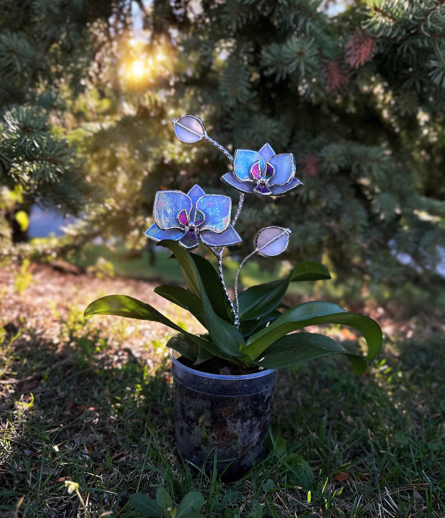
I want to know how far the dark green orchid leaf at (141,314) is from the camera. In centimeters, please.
63.3 cm

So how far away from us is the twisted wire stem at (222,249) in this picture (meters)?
0.631 m

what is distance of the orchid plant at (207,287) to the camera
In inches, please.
25.8 in

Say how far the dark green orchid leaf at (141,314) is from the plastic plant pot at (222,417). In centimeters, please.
15.2 cm

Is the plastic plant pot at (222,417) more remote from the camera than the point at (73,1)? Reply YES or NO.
NO

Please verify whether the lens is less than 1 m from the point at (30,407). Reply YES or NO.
YES

